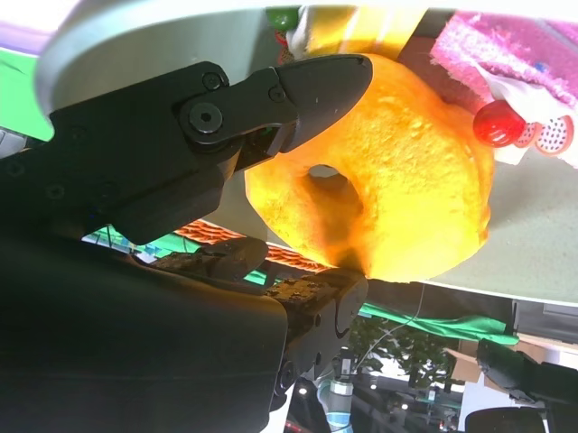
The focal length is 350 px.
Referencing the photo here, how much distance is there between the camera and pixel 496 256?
167 millimetres

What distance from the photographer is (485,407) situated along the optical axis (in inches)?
81.46

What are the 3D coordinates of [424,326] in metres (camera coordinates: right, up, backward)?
(0.374, -0.314, -0.991)

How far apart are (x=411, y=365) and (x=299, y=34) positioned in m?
4.28

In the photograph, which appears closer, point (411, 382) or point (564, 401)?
point (564, 401)

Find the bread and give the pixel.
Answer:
(388, 180)

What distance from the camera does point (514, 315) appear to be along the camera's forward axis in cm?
102.8

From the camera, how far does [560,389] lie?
198 millimetres

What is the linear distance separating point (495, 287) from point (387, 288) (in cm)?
81.9

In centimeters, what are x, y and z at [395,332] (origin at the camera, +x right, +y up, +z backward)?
(114.3, -131.3, -392.0)

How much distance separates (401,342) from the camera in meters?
3.89

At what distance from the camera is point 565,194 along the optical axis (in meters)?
0.15

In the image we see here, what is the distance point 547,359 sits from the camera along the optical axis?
5.865 feet

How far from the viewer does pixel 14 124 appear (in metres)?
0.42

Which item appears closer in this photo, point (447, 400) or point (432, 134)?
point (432, 134)

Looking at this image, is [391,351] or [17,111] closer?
[17,111]

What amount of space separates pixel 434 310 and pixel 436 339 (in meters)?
3.23
